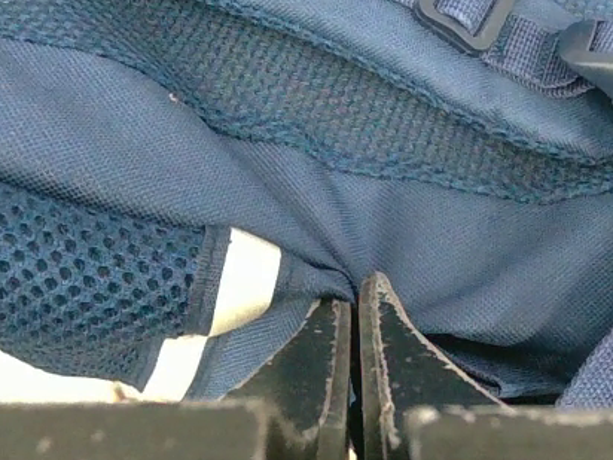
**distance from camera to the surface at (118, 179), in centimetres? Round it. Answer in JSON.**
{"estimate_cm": 14}

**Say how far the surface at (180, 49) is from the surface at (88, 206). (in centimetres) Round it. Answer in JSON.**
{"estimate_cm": 5}

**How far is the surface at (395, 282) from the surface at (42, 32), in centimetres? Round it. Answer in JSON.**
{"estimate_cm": 10}

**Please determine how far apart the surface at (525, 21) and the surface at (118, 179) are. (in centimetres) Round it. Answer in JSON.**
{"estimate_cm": 11}

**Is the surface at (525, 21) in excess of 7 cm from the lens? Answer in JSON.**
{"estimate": true}

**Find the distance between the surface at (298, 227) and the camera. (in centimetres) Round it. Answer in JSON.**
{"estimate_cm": 15}

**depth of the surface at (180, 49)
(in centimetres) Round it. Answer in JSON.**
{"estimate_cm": 16}

